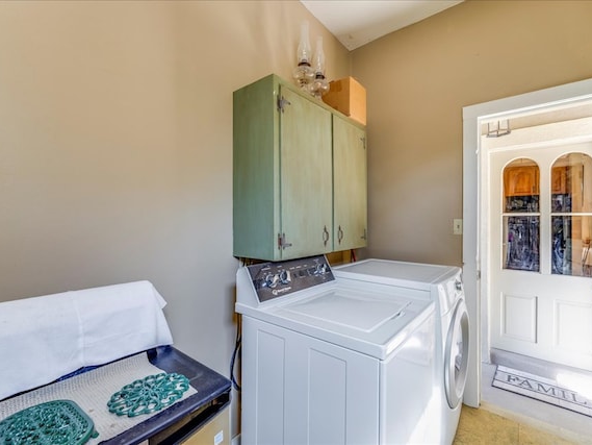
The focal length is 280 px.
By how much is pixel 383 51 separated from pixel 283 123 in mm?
1584

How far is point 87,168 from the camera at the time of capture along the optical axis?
1.07 meters

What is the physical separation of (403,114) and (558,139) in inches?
59.9

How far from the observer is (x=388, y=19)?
2.19 metres

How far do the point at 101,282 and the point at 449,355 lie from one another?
5.28ft

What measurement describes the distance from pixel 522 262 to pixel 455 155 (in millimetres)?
1584

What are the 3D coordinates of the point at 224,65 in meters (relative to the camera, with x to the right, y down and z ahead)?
(-0.40, -0.87, 1.55)

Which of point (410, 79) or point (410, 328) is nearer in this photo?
point (410, 328)

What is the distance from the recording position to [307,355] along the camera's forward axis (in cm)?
111

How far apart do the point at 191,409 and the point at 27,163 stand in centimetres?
94

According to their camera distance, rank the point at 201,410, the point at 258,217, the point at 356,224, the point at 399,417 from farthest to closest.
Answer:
the point at 356,224
the point at 258,217
the point at 399,417
the point at 201,410

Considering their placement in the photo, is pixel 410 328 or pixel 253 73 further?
pixel 253 73

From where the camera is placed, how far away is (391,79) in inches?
92.9

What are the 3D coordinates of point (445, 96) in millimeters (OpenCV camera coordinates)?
(1124, -944, 2105)

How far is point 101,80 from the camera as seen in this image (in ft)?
3.61

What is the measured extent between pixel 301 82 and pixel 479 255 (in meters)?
1.75

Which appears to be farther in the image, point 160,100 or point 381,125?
point 381,125

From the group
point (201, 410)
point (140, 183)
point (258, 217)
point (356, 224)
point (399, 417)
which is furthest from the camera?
point (356, 224)

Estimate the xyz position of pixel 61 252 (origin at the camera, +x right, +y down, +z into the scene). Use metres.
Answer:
(-0.84, 0.11, 1.01)

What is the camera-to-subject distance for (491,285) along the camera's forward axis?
2.93 metres

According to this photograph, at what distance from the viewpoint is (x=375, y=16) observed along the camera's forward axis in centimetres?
215

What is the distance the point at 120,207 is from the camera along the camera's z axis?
1156 millimetres

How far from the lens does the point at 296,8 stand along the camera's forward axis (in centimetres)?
201
